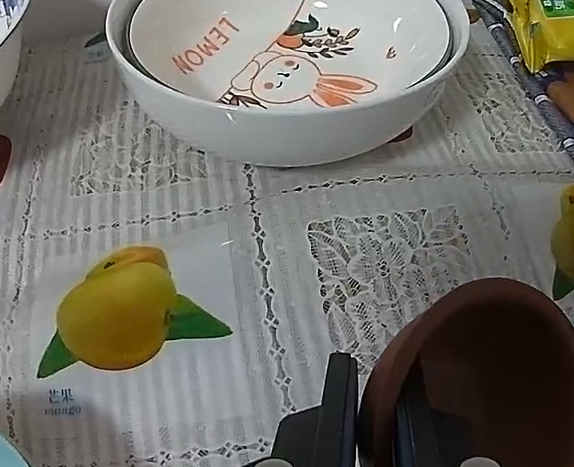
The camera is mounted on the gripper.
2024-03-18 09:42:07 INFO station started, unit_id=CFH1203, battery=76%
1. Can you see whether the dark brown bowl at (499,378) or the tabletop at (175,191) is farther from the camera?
My answer is the tabletop.
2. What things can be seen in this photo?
Nested white bowls with a printed design, a brown bowl-like object, a yellow and green packet, parts of other dishes at the edges, a patterned tablecloth and dark gripper jaws.
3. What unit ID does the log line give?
CFH1203
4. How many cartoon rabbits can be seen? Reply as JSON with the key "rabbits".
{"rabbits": 1}
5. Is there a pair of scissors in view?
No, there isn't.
